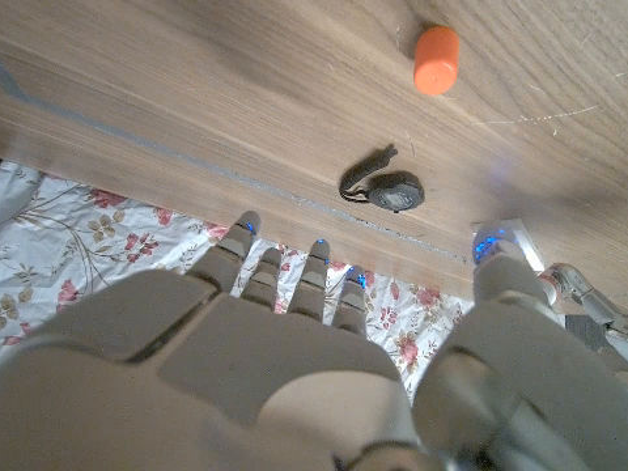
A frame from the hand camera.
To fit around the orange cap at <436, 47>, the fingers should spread one inch.
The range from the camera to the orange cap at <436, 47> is seven inches.
